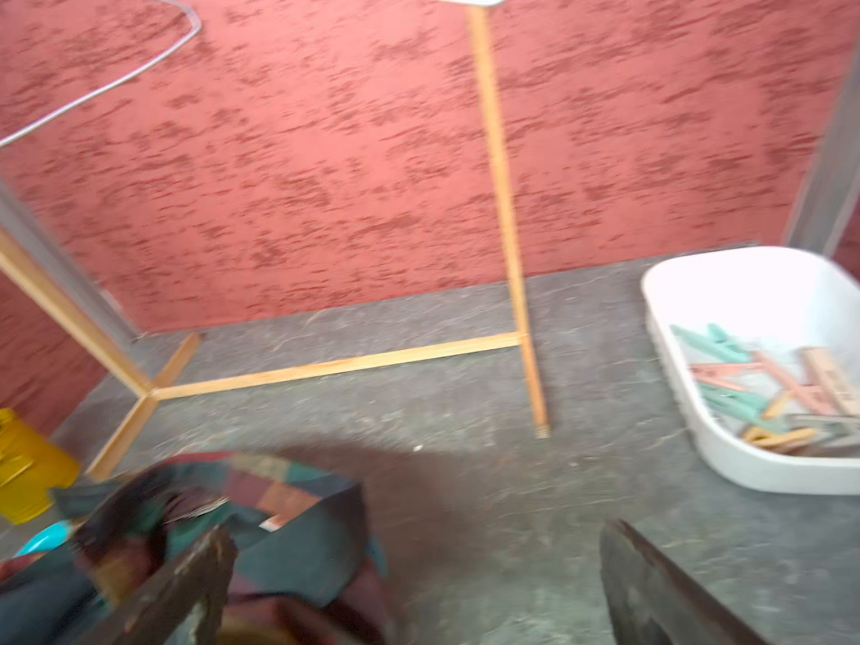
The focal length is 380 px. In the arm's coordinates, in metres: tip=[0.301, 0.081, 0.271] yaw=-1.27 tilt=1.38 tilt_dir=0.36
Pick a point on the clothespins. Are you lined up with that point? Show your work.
Clothespins: pixel (793, 385)
Where the gripper would land if it went straight down: below the picture
Error right in the picture ≈ 0.294 m
Error up in the picture ≈ 0.206 m
Picture right, in the arm's axes = (cos(yaw), sin(yaw)) = (cos(-1.27), sin(-1.27)) = (0.296, -0.955)
Picture up, in the arm's axes = (-sin(yaw), cos(yaw)) = (0.955, 0.296)
Move = error right · picture right + error up · picture up = 0.294 · (0.296, -0.955) + 0.206 · (0.955, 0.296) = (0.284, -0.220) m
Goal = tip + move = (0.301, 0.081) + (0.284, -0.220) = (0.585, -0.139) m
Distance to move = √(0.284² + (-0.220)²) = 0.359 m
Lined up (within 0.02 m)? 0.359 ≥ 0.02, so no
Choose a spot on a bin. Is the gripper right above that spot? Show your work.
Bin: pixel (814, 473)
Where the gripper would land if it went straight down: below the picture
Error right in the picture ≈ 0.235 m
Error up in the picture ≈ 0.112 m
Picture right, in the arm's axes = (cos(yaw), sin(yaw)) = (cos(-1.27), sin(-1.27)) = (0.296, -0.955)
Picture up, in the arm's axes = (-sin(yaw), cos(yaw)) = (0.955, 0.296)
Move = error right · picture right + error up · picture up = 0.235 · (0.296, -0.955) + 0.112 · (0.955, 0.296) = (0.177, -0.191) m
Goal = tip + move = (0.301, 0.081) + (0.177, -0.191) = (0.478, -0.110) m
Distance to move = √(0.177² + (-0.191)²) = 0.260 m
Lined up (within 0.02 m)? 0.260 ≥ 0.02, so no
